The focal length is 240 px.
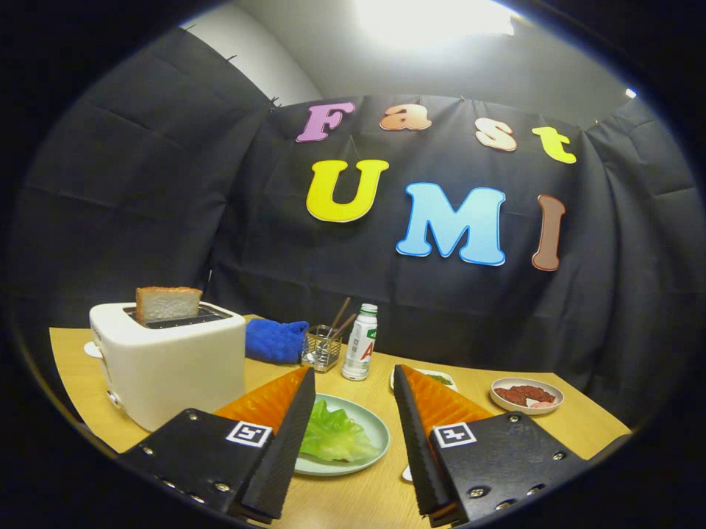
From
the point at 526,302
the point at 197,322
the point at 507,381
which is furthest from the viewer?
the point at 526,302

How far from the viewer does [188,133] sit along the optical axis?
28.40 inches

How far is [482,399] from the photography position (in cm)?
41.4

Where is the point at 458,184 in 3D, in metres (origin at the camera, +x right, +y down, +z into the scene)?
(0.367, -0.327, 0.749)

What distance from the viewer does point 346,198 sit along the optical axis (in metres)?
0.873

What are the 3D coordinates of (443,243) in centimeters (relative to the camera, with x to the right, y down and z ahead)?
(29.2, -8.0, 73.6)

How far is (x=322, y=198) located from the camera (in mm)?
905

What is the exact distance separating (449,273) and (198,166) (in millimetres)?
1166

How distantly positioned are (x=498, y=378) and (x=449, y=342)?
0.220 metres

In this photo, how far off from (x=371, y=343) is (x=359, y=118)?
1078mm

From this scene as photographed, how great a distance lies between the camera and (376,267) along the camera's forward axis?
2.625 feet

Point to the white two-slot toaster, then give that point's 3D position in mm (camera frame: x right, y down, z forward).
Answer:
(170,364), at (-194, 116, 177)

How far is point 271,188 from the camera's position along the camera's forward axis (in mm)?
994

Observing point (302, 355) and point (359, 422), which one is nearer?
point (359, 422)

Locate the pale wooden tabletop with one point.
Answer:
(365, 500)

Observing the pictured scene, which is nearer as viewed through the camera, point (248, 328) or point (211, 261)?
point (248, 328)

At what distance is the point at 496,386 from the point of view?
1.449 ft

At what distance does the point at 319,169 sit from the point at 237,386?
3.056ft

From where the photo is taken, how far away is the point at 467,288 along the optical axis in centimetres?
69.7
